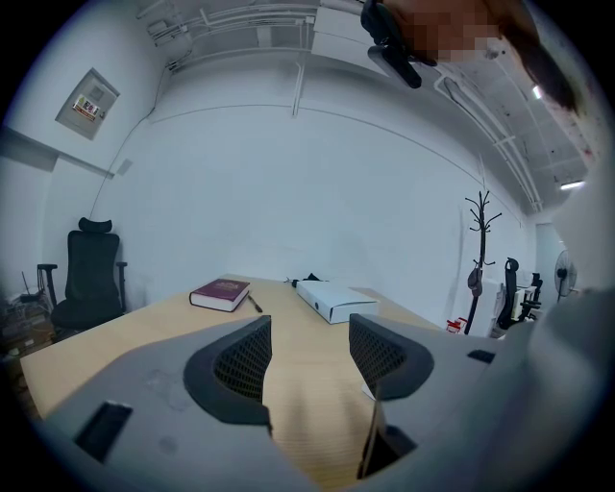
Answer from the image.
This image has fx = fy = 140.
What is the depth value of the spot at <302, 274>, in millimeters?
919 mm
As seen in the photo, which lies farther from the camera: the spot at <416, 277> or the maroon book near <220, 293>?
the spot at <416, 277>
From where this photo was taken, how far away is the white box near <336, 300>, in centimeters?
45.9 cm
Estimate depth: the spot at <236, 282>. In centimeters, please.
57.2 cm
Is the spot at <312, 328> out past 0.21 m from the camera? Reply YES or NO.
YES
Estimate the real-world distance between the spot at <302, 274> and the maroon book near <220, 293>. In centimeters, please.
54.9 cm
